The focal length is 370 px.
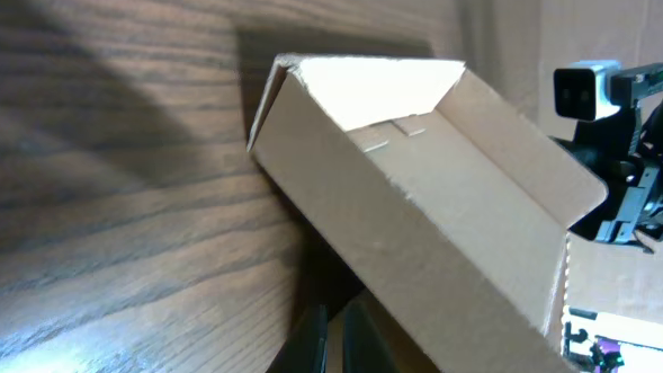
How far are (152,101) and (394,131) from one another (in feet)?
0.478

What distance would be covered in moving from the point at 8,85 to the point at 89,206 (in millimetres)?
34

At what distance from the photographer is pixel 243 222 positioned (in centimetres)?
14.6

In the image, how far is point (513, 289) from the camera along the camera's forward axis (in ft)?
0.563

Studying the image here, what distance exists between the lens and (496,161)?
270mm

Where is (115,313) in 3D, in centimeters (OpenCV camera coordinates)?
(-6.4, 3.8, 10.7)

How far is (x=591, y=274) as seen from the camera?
84.2 cm

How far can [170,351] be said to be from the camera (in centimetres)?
12.2

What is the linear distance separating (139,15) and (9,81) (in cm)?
3.9

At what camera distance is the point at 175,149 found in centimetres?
12.0

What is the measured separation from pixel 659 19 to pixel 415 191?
80.3cm

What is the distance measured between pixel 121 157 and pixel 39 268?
35 millimetres

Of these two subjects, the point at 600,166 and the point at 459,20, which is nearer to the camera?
the point at 600,166

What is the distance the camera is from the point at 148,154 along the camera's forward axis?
113 mm

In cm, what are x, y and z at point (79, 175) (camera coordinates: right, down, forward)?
(-6.8, -0.3, 9.8)

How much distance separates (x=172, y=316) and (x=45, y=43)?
0.286ft

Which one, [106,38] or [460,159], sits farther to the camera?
[460,159]

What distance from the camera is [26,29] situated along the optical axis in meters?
0.087

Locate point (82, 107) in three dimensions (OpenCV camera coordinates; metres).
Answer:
(-0.067, -0.021, 0.097)

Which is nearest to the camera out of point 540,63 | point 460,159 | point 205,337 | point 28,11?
point 28,11

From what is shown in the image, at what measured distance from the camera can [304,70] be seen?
0.131m

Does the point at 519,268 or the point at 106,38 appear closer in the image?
the point at 106,38

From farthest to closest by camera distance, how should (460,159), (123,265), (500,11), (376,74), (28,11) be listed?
(500,11)
(460,159)
(376,74)
(123,265)
(28,11)
